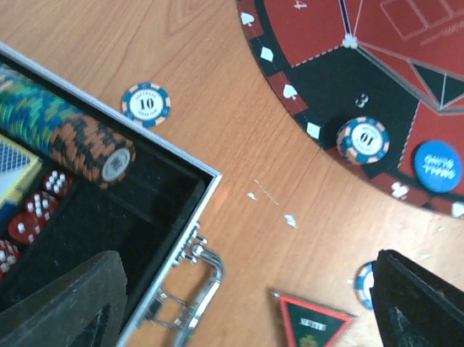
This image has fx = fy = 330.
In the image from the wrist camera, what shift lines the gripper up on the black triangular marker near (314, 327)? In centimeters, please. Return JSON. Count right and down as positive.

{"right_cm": 5.2, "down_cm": 15.3}

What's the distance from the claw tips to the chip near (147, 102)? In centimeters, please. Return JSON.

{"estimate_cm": 21.7}

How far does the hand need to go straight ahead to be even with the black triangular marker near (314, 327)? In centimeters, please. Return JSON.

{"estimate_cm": 9.9}

